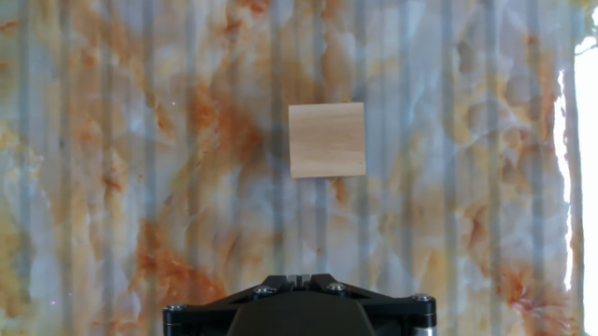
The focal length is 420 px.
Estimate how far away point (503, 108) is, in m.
0.392
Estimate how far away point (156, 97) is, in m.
0.400
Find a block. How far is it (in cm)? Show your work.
Location: (327, 125)
Edge pixels: (290, 141), (365, 139)
Span in the image = √((365 − 290)² + (141 − 139)²) = 75 px
True span ≈ 6.0 cm
Depth = focal length × true span ÷ span in the image = 420 × 6.0 ÷ 75 = 33.6 cm
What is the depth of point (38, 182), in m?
0.401
